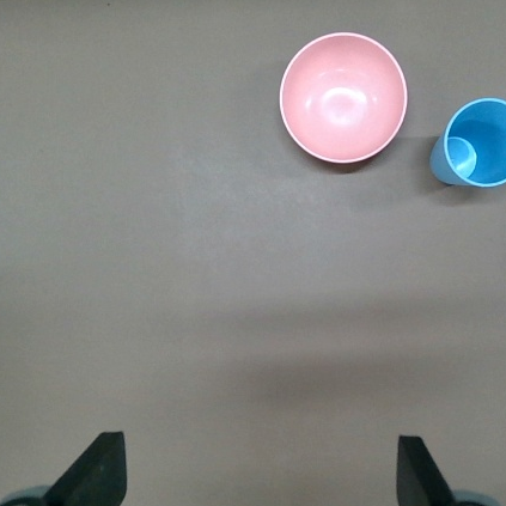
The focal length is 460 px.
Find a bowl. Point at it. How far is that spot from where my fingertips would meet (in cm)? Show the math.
Where the fingertips would meet: pixel (265, 445), depth ≈ 16.4 cm
Bowl: pixel (342, 89), depth ≈ 52.9 cm
Ahead = object depth − fingertip depth = 52.9 − 16.4 = 36.5 cm
Right of the fingertips ≈ 6.4 cm
Down from the fingertips ≈ -27.5 cm
Total distance = √(ahead² + right² + down²) = √(36.5² + 6.4² + (-27.5)²) = 46.1 cm
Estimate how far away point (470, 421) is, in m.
0.57
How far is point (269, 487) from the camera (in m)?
0.58
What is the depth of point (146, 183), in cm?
55.7
